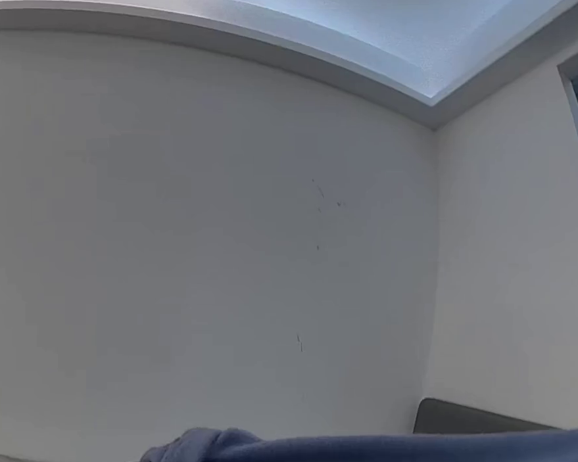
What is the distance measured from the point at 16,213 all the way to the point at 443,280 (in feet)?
6.153

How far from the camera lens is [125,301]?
1.220 meters

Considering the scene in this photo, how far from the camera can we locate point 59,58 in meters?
1.347

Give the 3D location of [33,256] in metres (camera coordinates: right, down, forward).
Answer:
(-0.910, 0.064, 1.128)

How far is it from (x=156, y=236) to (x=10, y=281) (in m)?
0.583

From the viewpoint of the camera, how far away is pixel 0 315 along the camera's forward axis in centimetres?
102.8

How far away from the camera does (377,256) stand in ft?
5.472

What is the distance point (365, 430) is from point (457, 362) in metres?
0.500

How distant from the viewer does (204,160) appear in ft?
4.805

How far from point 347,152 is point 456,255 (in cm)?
68.8

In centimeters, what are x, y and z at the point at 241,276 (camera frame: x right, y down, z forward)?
(-17.8, 17.1, 140.8)

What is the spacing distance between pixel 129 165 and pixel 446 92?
152.1cm

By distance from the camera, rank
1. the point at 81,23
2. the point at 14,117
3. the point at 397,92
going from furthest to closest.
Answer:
the point at 397,92, the point at 81,23, the point at 14,117

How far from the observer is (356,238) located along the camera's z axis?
5.391ft

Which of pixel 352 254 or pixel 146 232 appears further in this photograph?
pixel 352 254

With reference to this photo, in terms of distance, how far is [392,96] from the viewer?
1.826 metres

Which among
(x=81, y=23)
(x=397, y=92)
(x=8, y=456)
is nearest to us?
(x=8, y=456)

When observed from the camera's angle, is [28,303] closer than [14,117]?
Yes

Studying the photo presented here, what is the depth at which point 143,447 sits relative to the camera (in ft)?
3.660

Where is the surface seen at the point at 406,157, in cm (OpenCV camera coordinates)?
(60.3, -38.0, 187.7)

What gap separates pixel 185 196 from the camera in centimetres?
139.9

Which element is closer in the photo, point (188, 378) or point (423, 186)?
point (188, 378)

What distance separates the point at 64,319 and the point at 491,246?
5.716 feet
